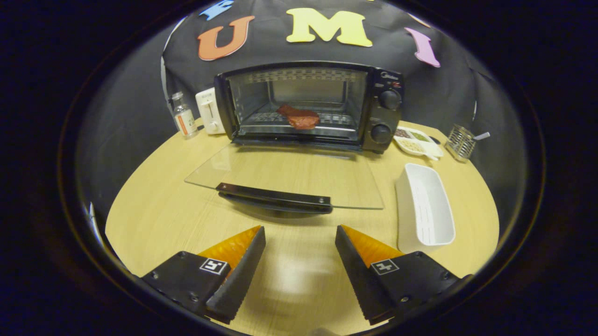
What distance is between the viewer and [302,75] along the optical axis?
272mm

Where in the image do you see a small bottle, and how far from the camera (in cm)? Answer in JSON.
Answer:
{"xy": [183, 116], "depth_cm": 34.2}

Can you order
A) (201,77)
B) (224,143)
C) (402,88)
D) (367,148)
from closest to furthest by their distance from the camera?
(402,88) < (367,148) < (224,143) < (201,77)

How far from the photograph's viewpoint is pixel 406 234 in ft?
0.42

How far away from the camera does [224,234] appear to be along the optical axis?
16.0 centimetres

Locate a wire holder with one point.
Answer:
[460, 140]

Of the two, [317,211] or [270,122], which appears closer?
[317,211]

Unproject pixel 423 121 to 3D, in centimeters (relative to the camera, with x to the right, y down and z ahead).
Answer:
(62.1, -28.9, 54.0)

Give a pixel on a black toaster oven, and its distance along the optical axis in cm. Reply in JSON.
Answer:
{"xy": [383, 112], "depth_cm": 21.7}

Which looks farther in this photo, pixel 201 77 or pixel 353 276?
pixel 201 77

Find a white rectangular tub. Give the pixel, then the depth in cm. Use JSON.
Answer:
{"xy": [427, 210], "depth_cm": 16.9}

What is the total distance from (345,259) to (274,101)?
48.9cm

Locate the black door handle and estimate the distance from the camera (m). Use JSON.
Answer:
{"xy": [274, 198], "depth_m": 0.158}

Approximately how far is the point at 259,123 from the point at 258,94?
0.430 ft

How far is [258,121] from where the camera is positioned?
320 mm

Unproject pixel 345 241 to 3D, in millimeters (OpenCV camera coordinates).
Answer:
(37, 70, 113)

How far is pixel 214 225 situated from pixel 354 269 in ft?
0.60

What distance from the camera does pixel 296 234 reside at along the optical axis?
16.6 centimetres

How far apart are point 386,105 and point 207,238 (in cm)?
35.8

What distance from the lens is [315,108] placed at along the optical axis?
1.406ft

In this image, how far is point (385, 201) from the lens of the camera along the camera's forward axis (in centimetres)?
19.9

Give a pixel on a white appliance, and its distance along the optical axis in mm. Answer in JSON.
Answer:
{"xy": [209, 112], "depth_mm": 329}

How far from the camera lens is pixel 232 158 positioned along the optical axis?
0.31 metres
